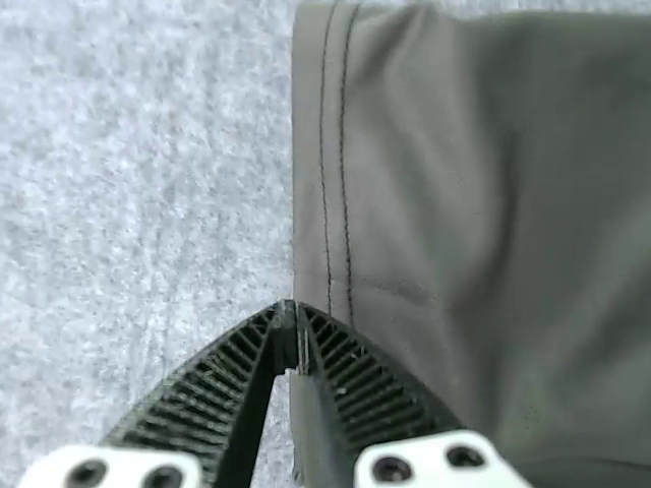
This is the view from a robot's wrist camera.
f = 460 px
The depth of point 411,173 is 13.6 centimeters.
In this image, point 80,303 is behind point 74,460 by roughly 8.3 centimeters.
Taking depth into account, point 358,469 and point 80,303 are 12.0 centimeters apart.
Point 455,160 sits 13.4 centimeters from the camera.
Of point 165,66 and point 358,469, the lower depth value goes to point 358,469.
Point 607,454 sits 13.2 centimeters from the camera.
